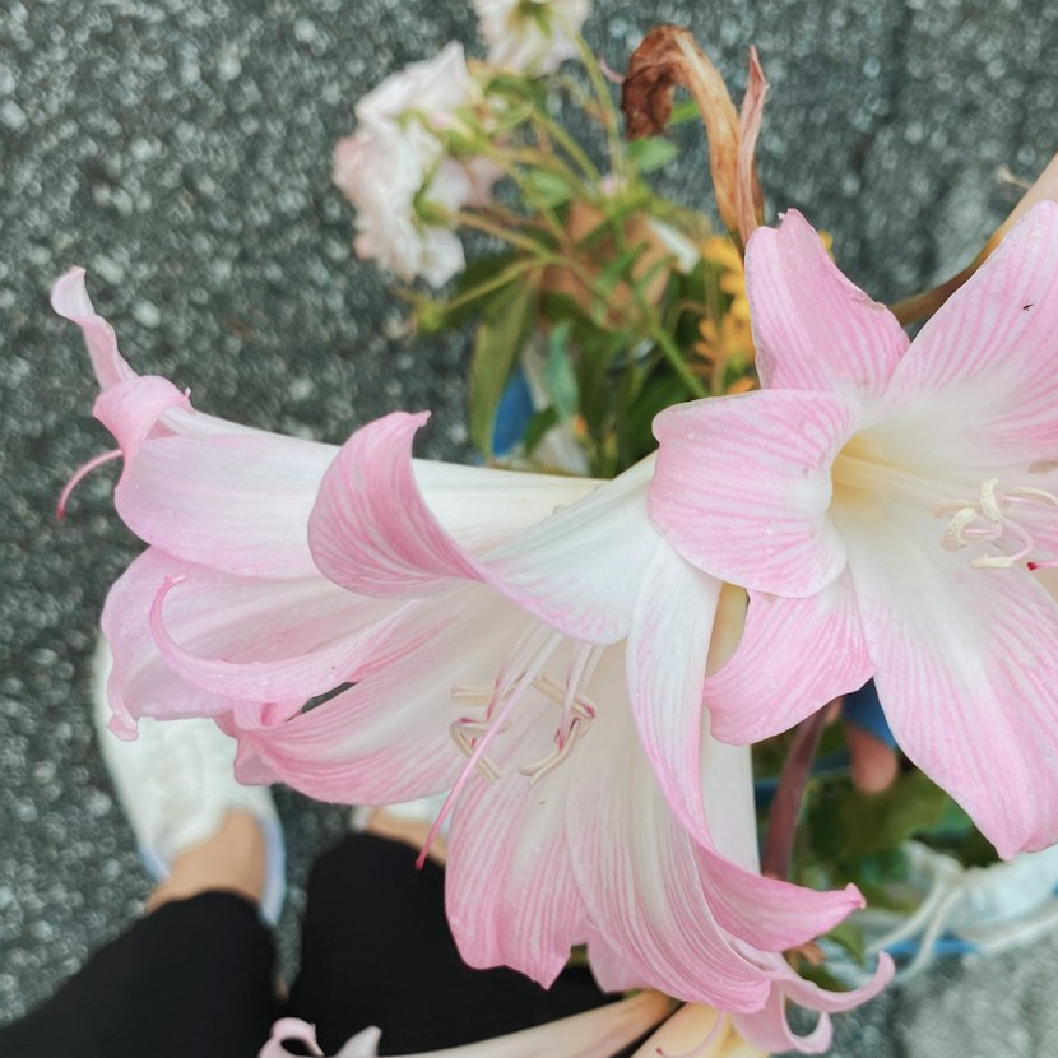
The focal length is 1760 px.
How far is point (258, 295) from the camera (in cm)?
76.6
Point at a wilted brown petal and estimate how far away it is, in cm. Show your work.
Location: (714, 107)
Edge pixels: (646, 36), (760, 216)
Size in the image = sqrt((760 - 646)^2 + (216 - 36)^2) = 213 px
True size: about 4.3 cm
Distance from the camera = focal length * true size / size in the image = 1760 * 4.3 / 213 = 35.5 cm
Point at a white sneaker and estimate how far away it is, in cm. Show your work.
Location: (180, 787)
Edge pixels: (93, 657), (282, 909)
Size in the image = sqrt((282 - 93)^2 + (909 - 657)^2) = 315 px
True size: about 14.6 cm
Distance from the camera = focal length * true size / size in the image = 1760 * 14.6 / 315 = 81.6 cm
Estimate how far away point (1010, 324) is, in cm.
30.9
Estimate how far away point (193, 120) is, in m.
0.74
